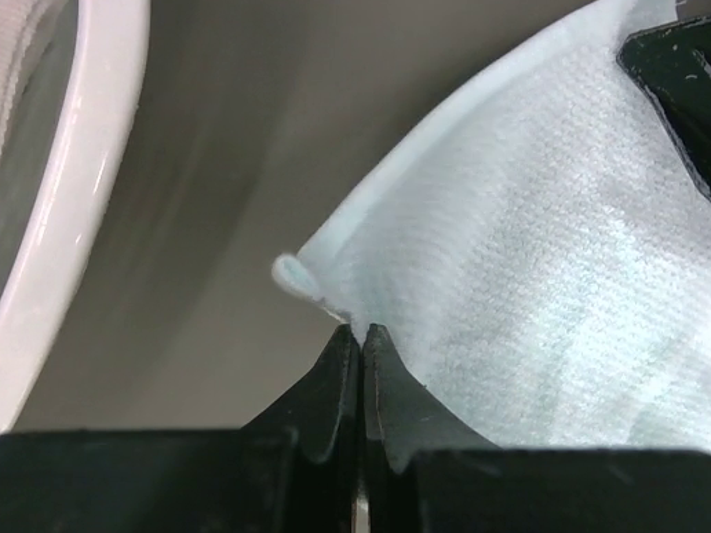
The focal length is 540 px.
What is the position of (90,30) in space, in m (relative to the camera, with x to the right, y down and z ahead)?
(-0.048, -0.043, 0.098)

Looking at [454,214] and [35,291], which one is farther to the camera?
[454,214]

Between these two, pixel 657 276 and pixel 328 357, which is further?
pixel 657 276

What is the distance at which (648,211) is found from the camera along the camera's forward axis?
0.221 meters

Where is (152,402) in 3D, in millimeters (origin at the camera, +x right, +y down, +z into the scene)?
(-81, 54, 214)

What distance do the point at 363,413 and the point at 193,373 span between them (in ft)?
0.463

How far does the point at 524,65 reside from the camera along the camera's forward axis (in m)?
0.201

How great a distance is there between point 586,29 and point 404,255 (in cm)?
11.5

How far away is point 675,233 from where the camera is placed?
22.6 centimetres

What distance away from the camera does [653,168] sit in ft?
0.716

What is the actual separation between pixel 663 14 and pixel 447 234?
129mm

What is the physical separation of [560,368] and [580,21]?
0.138 m

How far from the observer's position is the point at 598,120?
0.210 m

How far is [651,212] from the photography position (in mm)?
221

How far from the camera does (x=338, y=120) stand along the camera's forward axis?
20.1 centimetres

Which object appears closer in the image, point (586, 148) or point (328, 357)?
point (328, 357)

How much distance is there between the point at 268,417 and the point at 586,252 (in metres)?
0.172

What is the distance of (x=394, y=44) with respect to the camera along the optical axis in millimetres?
199

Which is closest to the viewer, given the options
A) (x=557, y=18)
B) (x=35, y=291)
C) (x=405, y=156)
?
(x=35, y=291)

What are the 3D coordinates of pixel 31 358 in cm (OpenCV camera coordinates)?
(-6.8, 1.9, 11.2)

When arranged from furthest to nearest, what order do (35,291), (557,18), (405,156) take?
(557,18) → (405,156) → (35,291)

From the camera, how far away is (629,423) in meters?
0.238

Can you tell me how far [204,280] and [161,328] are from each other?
25 millimetres
